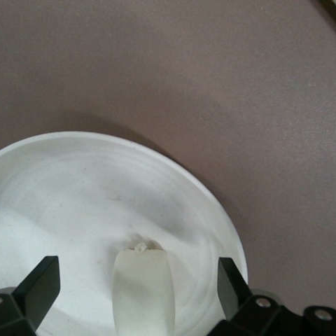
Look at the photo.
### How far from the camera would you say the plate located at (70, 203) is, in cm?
Roughly 18.1 cm.

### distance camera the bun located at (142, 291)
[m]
0.162 m.

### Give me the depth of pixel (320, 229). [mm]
I'd estimate 177 mm.

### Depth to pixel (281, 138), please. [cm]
Somewhere near 16.2 cm.

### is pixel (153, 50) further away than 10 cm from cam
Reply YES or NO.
YES.

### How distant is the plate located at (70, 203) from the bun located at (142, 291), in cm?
Close to 7.4 cm.

